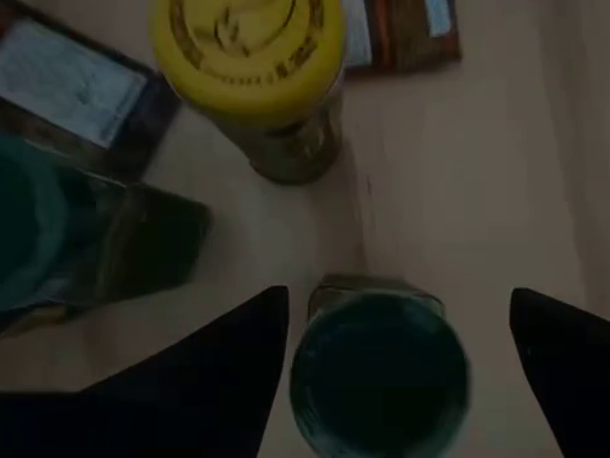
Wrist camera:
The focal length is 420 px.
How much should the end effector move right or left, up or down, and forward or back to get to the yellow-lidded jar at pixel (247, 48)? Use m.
left: 0.040, up: 0.061 and forward: 0.015

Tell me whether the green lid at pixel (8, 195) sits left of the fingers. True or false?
True

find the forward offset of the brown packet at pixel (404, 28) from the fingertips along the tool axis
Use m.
0.130

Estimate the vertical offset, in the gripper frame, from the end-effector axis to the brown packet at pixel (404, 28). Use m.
up: 0.076

